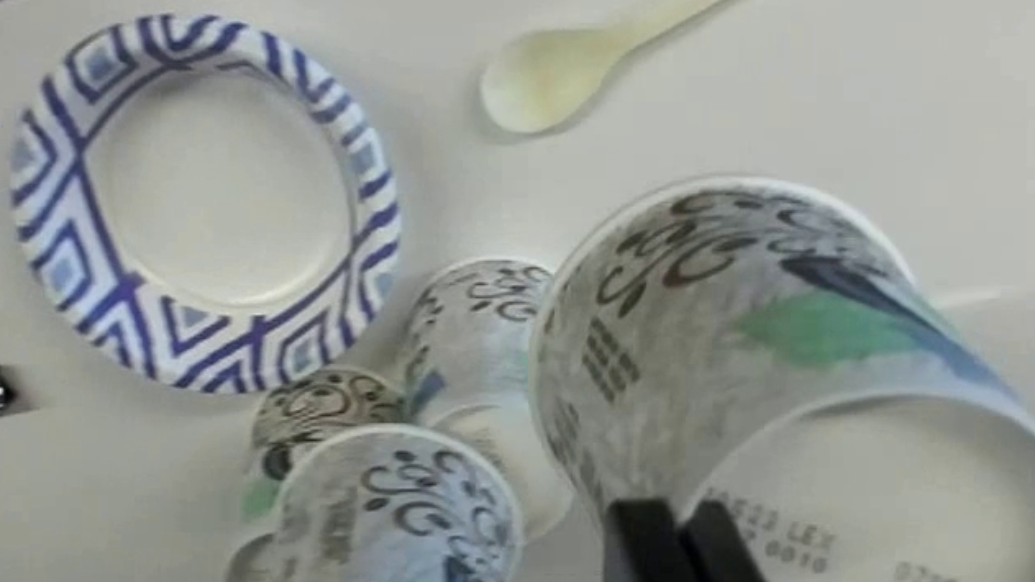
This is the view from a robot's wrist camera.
Would a gripper nudging the patterned paper bowl at [205, 345] straight to the image's vertical midline push it right or left? right
A hand reaching in from which edge of the photo is less likely to knock the cup, left or right? left
